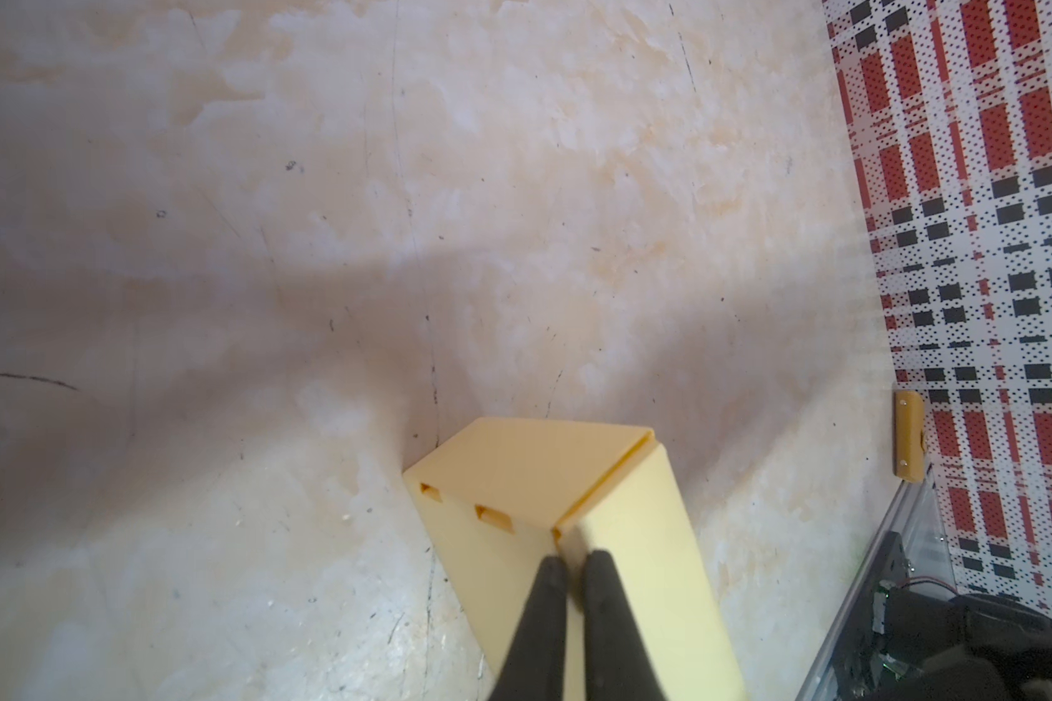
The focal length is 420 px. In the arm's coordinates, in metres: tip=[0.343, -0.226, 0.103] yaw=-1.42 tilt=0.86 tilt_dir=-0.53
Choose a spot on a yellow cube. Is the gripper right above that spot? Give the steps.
Yellow cube: pixel (525, 490)
Where the gripper would land: (501, 546)
Gap right in the image ≈ 0.001 m
Gap up in the image ≈ 0.016 m
Image right, in the arm's axes = (cos(yaw), sin(yaw)) = (cos(-1.42), sin(-1.42)) = (0.150, -0.989)
Image up, in the arm's axes = (-sin(yaw), cos(yaw)) = (0.989, 0.150)
Move = gap right × image right + gap up × image up = 0.001 × (0.150, -0.989) + 0.016 × (0.989, 0.150) = (0.016, 0.001) m
Goal = tip + move = (0.343, -0.226) + (0.016, 0.001) = (0.359, -0.225) m
Distance to move = √(0.016² + 0.001²) = 0.016 m
Lined up (within 0.02 m)? 0.016 < 0.02, so yes
